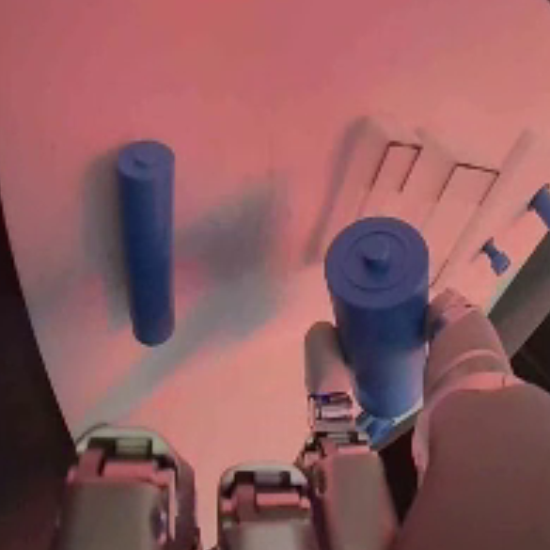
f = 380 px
Work out how far the surface at column 221, row 80 is from the camera's viewpoint. Report lengths in cm. Round it.
11 cm

Find the distance between the longer blue peg at column 145, row 235 and the camera. Report lengths in cm. Round it.
10 cm

distance camera the surface at column 401, row 212
Report lengths in cm. Round it.
16 cm

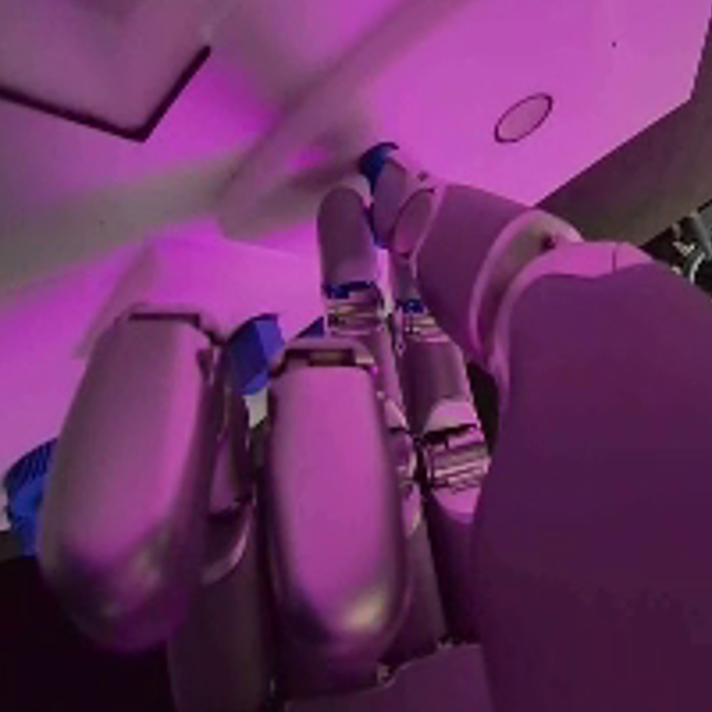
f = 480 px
Work out how far the surface at column 290, row 115 is from the camera's viewpoint. Report lengths in cm. Round it.
11 cm

Find the distance between the surface at column 450, row 23 and the camera. Report lengths in cm. Round it.
10 cm

distance camera the surface at column 265, row 307
Report lengths in cm. Round it.
19 cm

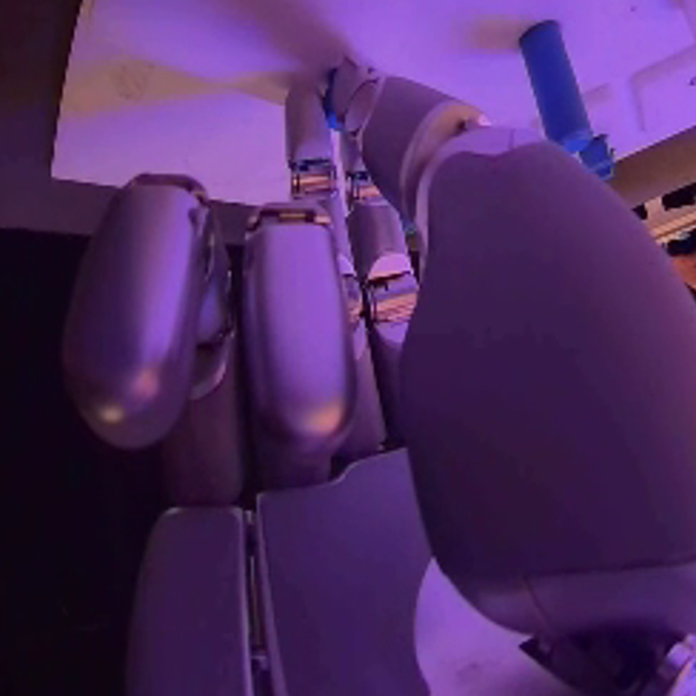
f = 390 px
Work out how far the surface at column 146, row 9 is from the camera's viewpoint. Report lengths in cm. Round it.
9 cm

Find the distance between the small blue peg at column 551, row 78 and the camera. Report lengths in cm. Round it.
10 cm

distance camera the surface at column 637, row 104
Report lengths in cm. Round it.
17 cm

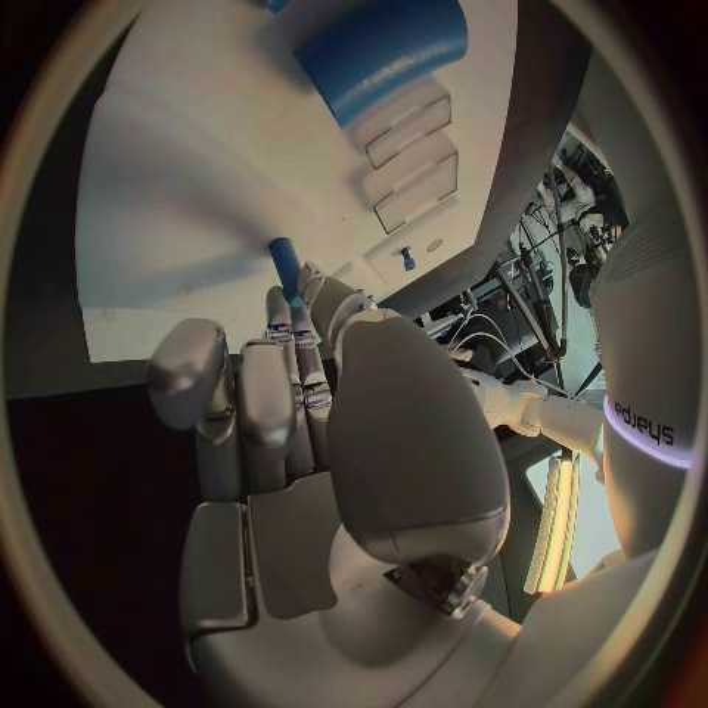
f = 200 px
Work out how far the board at column 192, row 193 is from the camera's viewpoint. Report lengths in cm. Round it.
7 cm

Find the distance between the peg at column 283, row 266 and the camera. Report lengths in cm. Round it.
12 cm

distance camera the surface at column 235, row 158
Report lengths in cm. Round it.
7 cm

